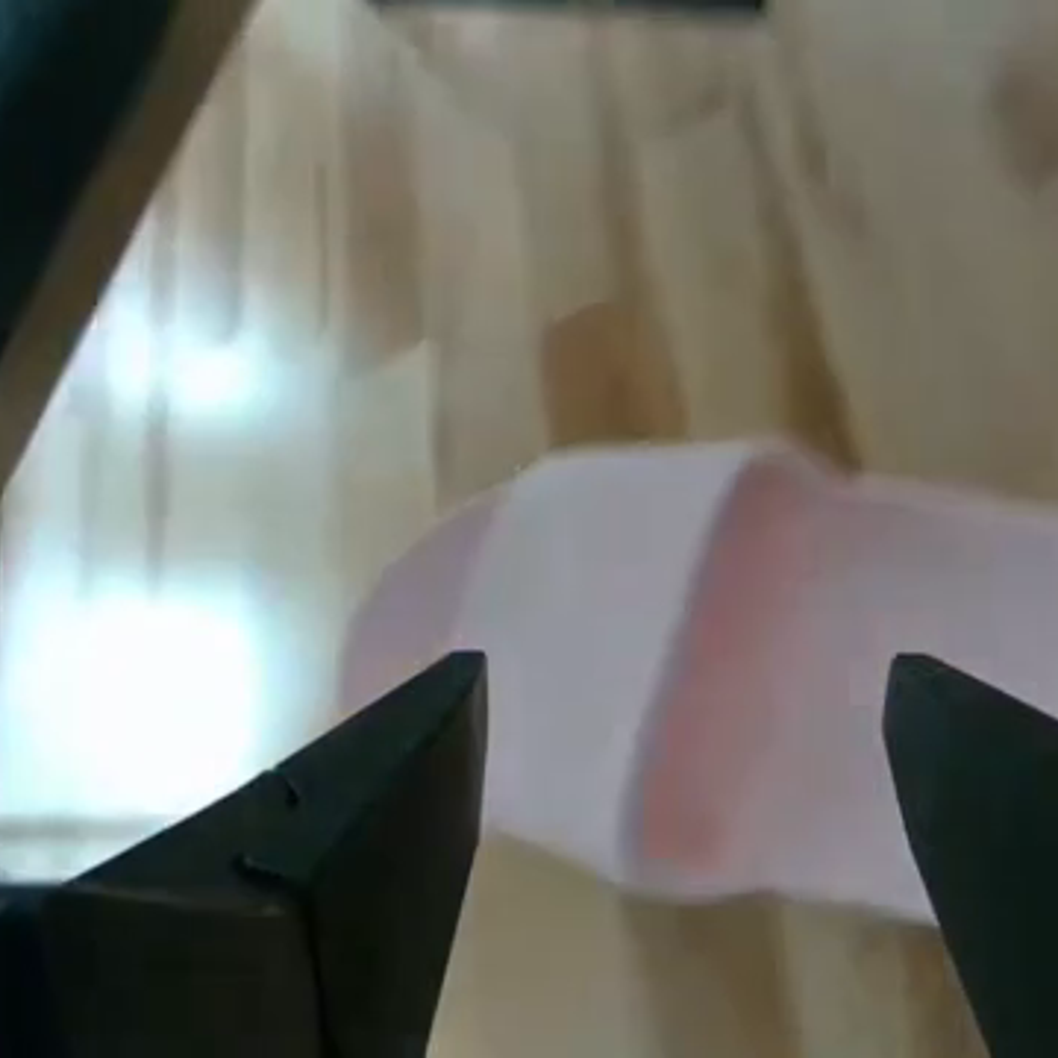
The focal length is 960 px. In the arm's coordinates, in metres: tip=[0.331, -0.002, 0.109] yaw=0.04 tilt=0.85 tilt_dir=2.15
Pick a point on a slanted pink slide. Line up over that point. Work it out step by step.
Slanted pink slide: at (674, 692)
Where the gripper would land: (959, 792)
Gap right in the image ≈ -0.070 m
Gap up in the image ≈ 0.030 m
Image right, in the arm's axes = (cos(yaw), sin(yaw)) = (cos(0.04), sin(0.04)) = (0.999, 0.040)
Image up, in the arm's axes = (-sin(yaw), cos(yaw)) = (-0.040, 0.999)
Move = gap right × image right + gap up × image up = -0.070 × (0.999, 0.040) + 0.030 × (-0.040, 0.999) = (-0.071, 0.027) m
New position = tip + move = (0.331, -0.002) + (-0.071, 0.027) = (0.260, 0.025) m
Distance to move = √((-0.071)² + 0.027²) = 0.076 m
Lined up already (within 0.02 m)? 0.076 ≥ 0.02, so no
